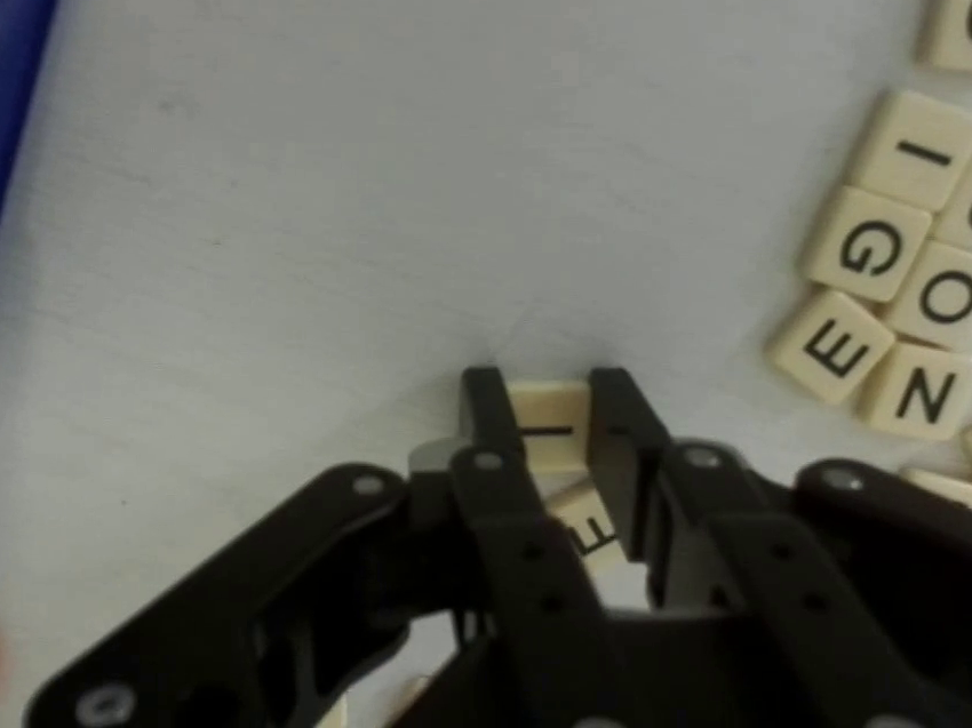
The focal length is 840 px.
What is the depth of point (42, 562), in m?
0.18
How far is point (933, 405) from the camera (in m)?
0.17
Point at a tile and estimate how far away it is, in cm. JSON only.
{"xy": [926, 132], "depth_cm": 15.3}
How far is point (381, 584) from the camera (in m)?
0.12
